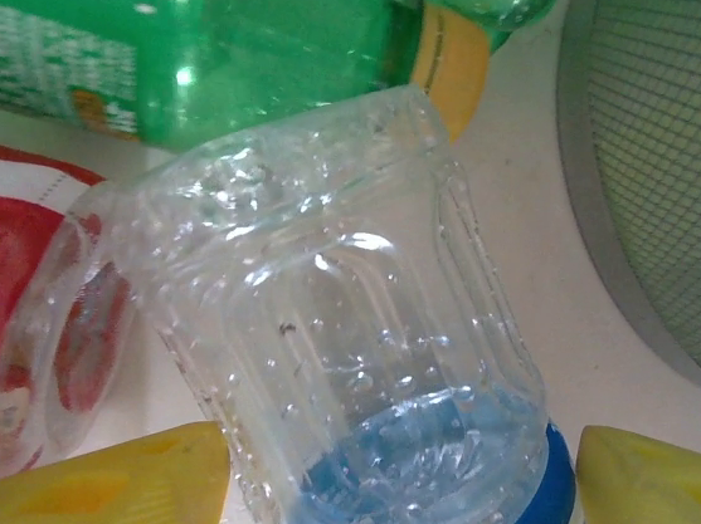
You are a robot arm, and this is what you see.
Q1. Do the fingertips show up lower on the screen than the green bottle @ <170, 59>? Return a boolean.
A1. True.

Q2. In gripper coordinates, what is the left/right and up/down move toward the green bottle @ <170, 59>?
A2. It's 1.5 inches to the left and 2.7 inches up in the gripper's frame.

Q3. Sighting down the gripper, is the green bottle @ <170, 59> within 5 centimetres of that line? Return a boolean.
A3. false

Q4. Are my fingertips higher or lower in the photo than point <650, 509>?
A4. In the photo, the fingertips appear higher than point <650, 509>.

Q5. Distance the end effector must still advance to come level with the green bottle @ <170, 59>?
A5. Still 0.6 inches.

